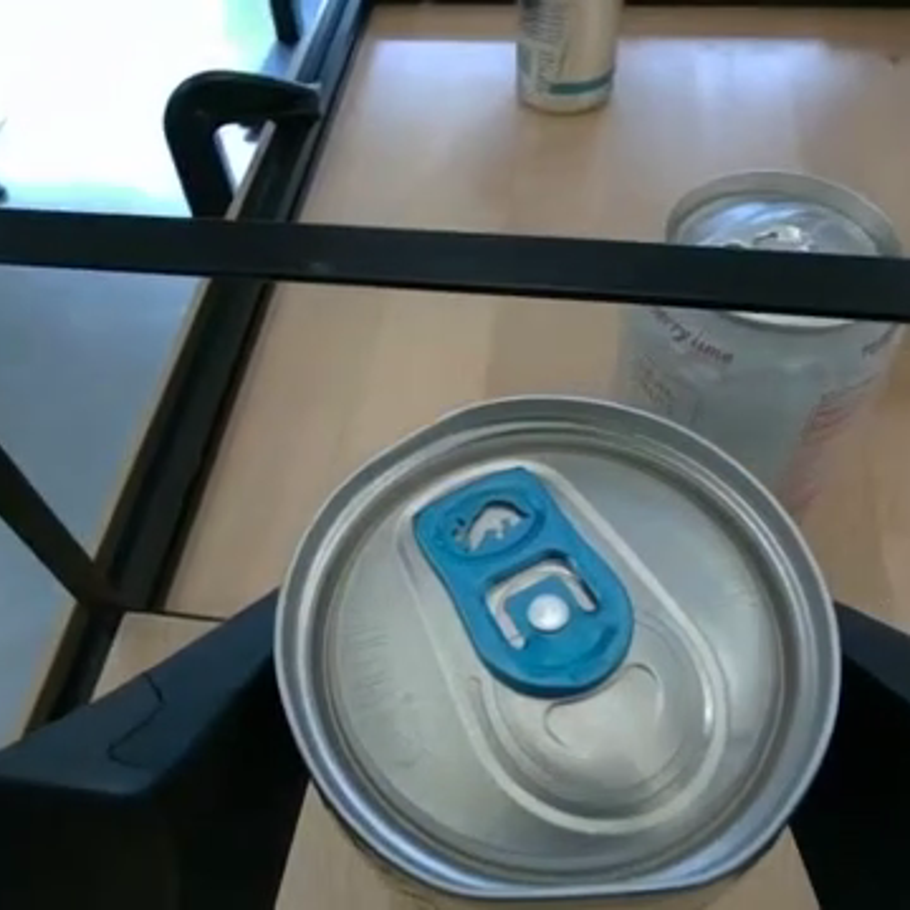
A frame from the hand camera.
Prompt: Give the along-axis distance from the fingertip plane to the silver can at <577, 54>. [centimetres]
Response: 35.3 cm

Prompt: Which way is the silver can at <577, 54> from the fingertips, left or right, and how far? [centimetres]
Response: 5.6 cm right

